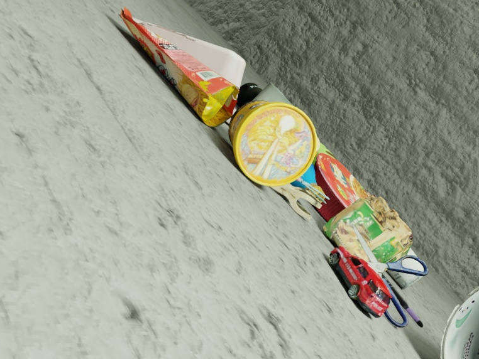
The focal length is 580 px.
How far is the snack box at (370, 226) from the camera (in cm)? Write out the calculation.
Edge pixels: (345, 208), (397, 260)
Physical size ~ 12.6 cm
Size in the image = sqrt((397 - 345)**2 + (260 - 208)**2) = 74 px
Distance from the camera = focal length * physical size / size in the image = 580 * 12.6 / 74 = 98.8 cm
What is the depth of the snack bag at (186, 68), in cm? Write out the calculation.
Edge pixels: (123, 8), (223, 123)
Physical size ~ 23.2 cm
Size in the image = sqrt((223 - 123)**2 + (123 - 8)**2) = 152 px
Distance from the camera = focal length * physical size / size in the image = 580 * 23.2 / 152 = 88.5 cm
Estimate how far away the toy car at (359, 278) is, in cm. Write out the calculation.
Edge pixels: (330, 252), (387, 308)
Physical size ~ 10.9 cm
Size in the image = sqrt((387 - 330)**2 + (308 - 252)**2) = 80 px
Distance from the camera = focal length * physical size / size in the image = 580 * 10.9 / 80 = 79.0 cm
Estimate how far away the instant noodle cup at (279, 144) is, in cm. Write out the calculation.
Edge pixels: (231, 143), (319, 143)
Physical size ~ 12.9 cm
Size in the image = 319 - 231 = 88 px
Distance from the camera = focal length * physical size / size in the image = 580 * 12.9 / 88 = 85.0 cm
